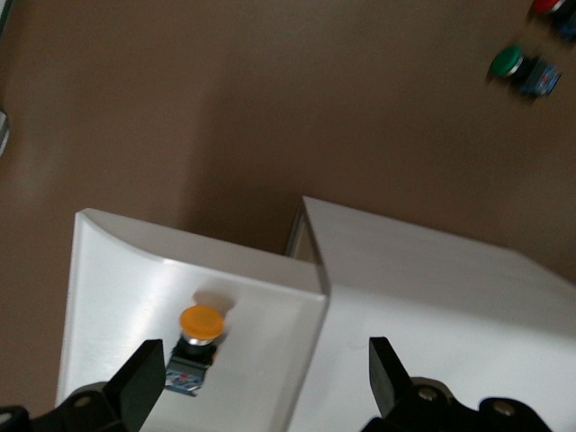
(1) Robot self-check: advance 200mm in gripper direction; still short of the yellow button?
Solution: No.
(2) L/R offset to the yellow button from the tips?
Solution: 65mm to the left.
